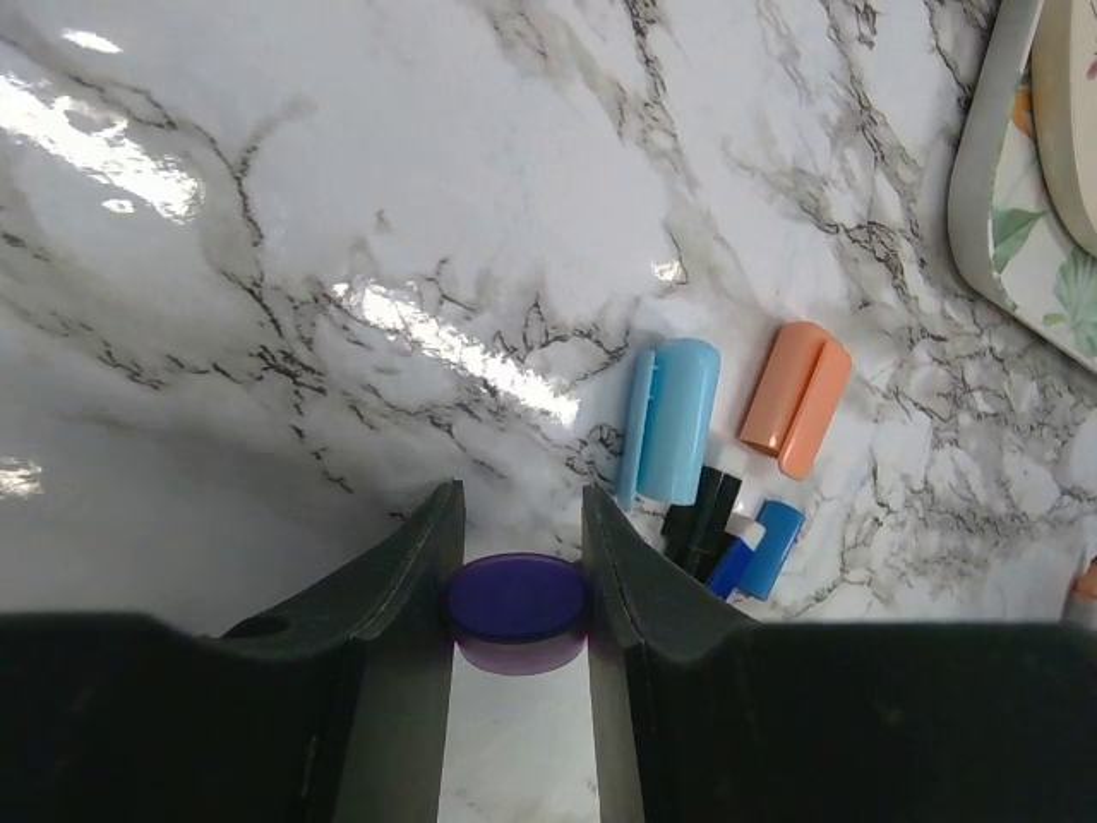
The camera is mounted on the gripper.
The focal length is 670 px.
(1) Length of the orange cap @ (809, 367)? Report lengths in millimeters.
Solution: 40 millimeters.
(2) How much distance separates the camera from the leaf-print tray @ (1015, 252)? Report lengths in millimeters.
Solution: 268 millimeters.
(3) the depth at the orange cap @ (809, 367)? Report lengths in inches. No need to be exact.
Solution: 8 inches.
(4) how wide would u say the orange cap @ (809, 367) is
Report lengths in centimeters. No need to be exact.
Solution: 2 centimeters.
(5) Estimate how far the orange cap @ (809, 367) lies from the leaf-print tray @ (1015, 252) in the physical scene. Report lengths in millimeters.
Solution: 147 millimeters.
